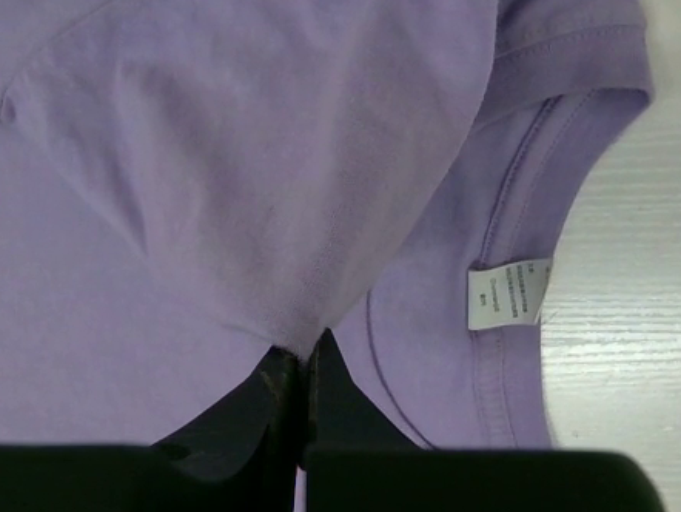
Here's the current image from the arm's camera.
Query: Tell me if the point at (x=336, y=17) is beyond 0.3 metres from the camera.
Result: no
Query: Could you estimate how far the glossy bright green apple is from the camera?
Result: The camera can't see the glossy bright green apple from here.
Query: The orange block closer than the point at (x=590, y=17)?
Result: I can't answer that: there isn't an orange block in the photo.
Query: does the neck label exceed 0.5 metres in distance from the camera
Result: no
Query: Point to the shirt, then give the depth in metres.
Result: (x=134, y=130), 0.233 metres
